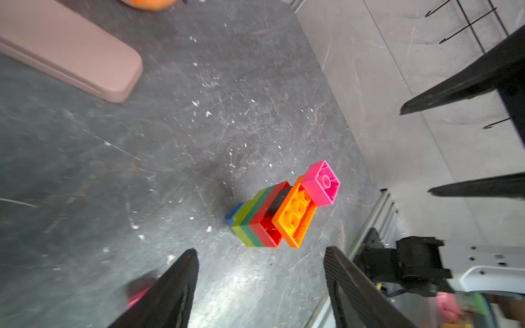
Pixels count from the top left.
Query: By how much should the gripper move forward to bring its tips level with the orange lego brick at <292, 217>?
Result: 67 mm
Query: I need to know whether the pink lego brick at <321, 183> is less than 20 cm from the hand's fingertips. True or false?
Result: true
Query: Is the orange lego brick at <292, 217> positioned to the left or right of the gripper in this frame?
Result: right
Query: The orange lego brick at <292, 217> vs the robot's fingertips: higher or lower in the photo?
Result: higher
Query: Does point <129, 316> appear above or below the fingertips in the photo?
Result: below
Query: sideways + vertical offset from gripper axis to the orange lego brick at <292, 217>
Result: right 29 mm, then down 37 mm
